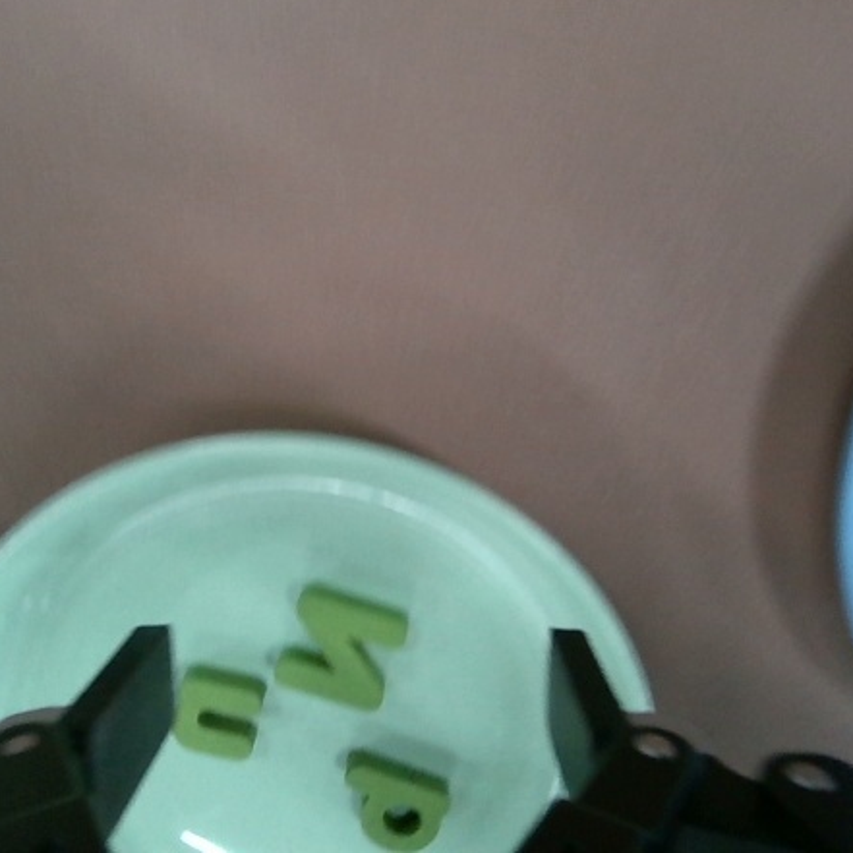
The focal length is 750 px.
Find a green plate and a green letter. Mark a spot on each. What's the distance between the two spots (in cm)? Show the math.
Green plate: pixel (204, 538), depth: about 20.6 cm
Green letter: pixel (343, 621), depth: about 20.5 cm
Gap across the image: about 4.4 cm
Depth gap = 20.6 - 20.5 = 0.1 cm
Total distance = sqrt(gap across the image^2 + depth gap^2) = sqrt(4.4^2 + 0.1^2) = 4.4 cm
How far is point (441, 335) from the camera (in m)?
0.201
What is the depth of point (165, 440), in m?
0.207
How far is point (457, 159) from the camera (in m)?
0.192
